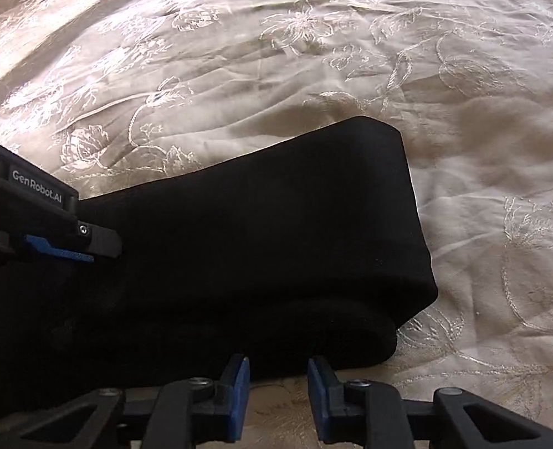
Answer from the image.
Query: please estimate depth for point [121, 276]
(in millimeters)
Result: 217 mm
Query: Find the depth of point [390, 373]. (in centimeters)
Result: 16.5 cm
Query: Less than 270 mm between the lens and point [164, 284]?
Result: yes
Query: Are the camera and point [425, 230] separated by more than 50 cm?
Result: no
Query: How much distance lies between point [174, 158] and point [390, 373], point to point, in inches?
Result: 7.8 in
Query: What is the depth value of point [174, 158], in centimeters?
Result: 27.8 cm
